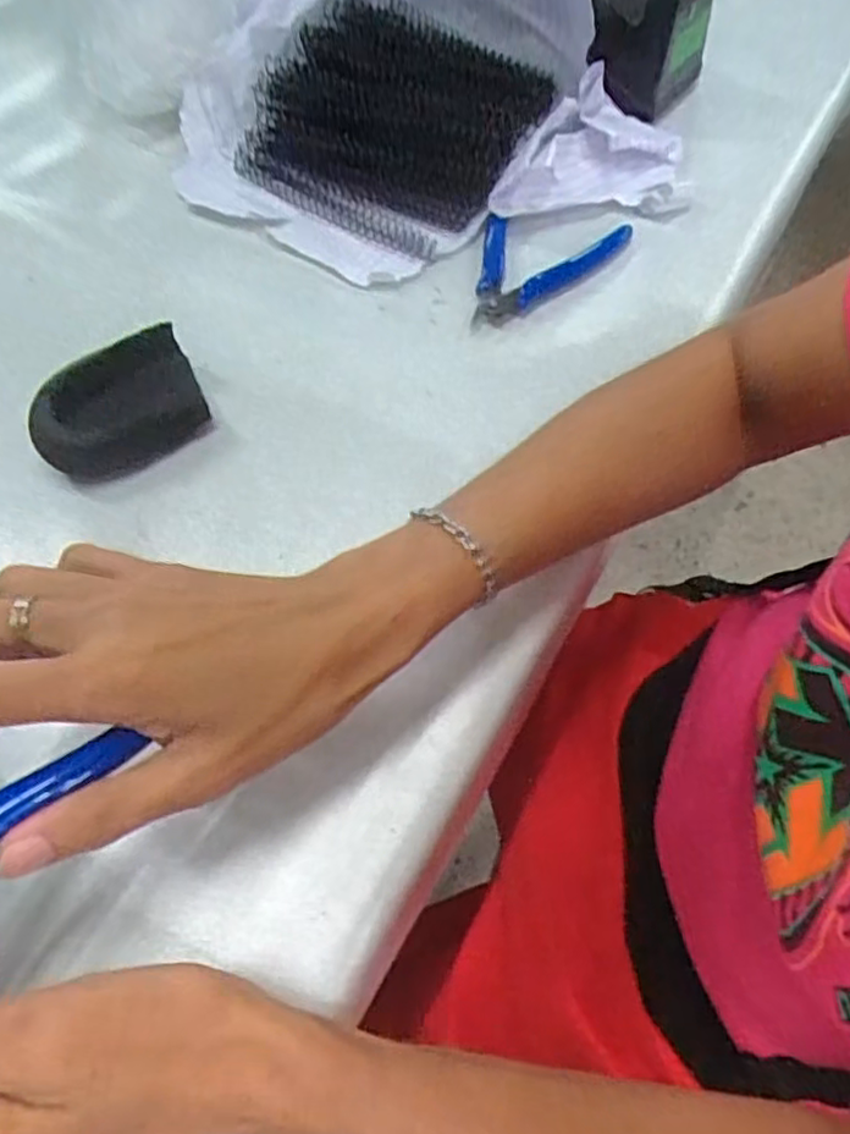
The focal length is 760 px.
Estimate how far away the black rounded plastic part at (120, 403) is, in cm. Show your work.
Edges: (35, 450), (194, 373)
Real size ≈ 9.3 cm
Size in pixels = √((194 − 35)² + (450 − 373)²) = 177 px
Depth = focal length × real size ÷ size in pixels = 760 × 9.3 ÷ 177 = 39.9 cm
